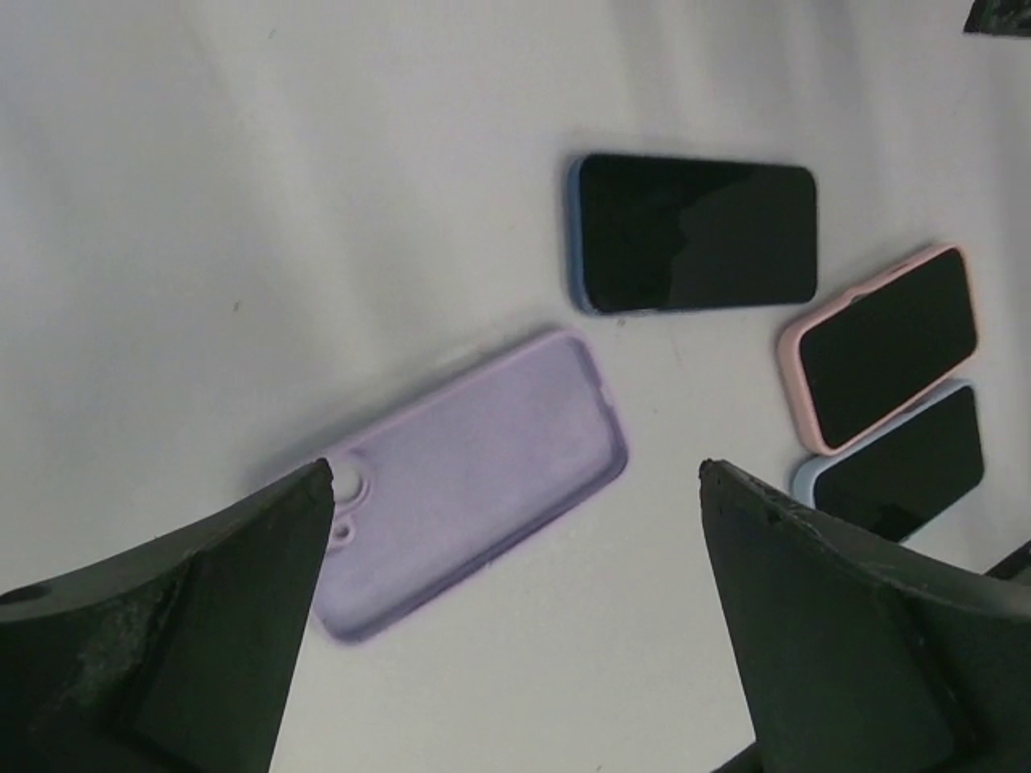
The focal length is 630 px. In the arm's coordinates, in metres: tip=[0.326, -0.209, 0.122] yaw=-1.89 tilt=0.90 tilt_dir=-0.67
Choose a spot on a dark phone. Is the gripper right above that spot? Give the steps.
Dark phone: pixel (919, 467)
Going straight down, the gripper lands at: (405, 425)
Error right in the picture ≈ 0.302 m
Error up in the picture ≈ -0.038 m
Picture right, in the arm's axes = (cos(yaw), sin(yaw)) = (cos(-1.89), sin(-1.89)) = (-0.314, -0.949)
Picture up, in the arm's axes = (-sin(yaw), cos(yaw)) = (0.949, -0.314)
Move = error right · picture right + error up · picture up = 0.302 · (-0.314, -0.949) + (-0.038) · (0.949, -0.314) = (-0.131, -0.275) m
Target = tip + move = (0.326, -0.209) + (-0.131, -0.275) = (0.195, -0.484) m
Length of the move = √((-0.131)² + (-0.275)²) = 0.305 m
Lined up (within 0.02 m)? 0.305 ≥ 0.02, so no
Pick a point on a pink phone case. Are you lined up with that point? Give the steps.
Pink phone case: pixel (790, 350)
Going straight down, the gripper lands at: (405, 425)
Error right in the picture ≈ 0.199 m
Error up in the picture ≈ 0.030 m
Picture right, in the arm's axes = (cos(yaw), sin(yaw)) = (cos(-1.89), sin(-1.89)) = (-0.314, -0.949)
Picture up, in the arm's axes = (-sin(yaw), cos(yaw)) = (0.949, -0.314)
Move = error right · picture right + error up · picture up = 0.199 · (-0.314, -0.949) + 0.030 · (0.949, -0.314) = (-0.034, -0.198) m
Target = tip + move = (0.326, -0.209) + (-0.034, -0.198) = (0.292, -0.407) m
Length of the move = √((-0.034)² + (-0.198)²) = 0.201 m
Lined up (within 0.02 m)? 0.201 ≥ 0.02, so no
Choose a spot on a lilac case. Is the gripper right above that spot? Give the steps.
Lilac case: pixel (488, 458)
Going straight down, the gripper lands at: (405, 425)
Error right in the picture ≈ 0.036 m
Error up in the picture ≈ -0.016 m
Picture right, in the arm's axes = (cos(yaw), sin(yaw)) = (cos(-1.89), sin(-1.89)) = (-0.314, -0.949)
Picture up, in the arm's axes = (-sin(yaw), cos(yaw)) = (0.949, -0.314)
Move = error right · picture right + error up · picture up = 0.036 · (-0.314, -0.949) + (-0.016) · (0.949, -0.314) = (-0.026, -0.029) m
Target = tip + move = (0.326, -0.209) + (-0.026, -0.029) = (0.300, -0.238) m
Length of the move = √((-0.026)² + (-0.029)²) = 0.039 m
Lined up (within 0.02 m)? 0.039 ≥ 0.02, so no
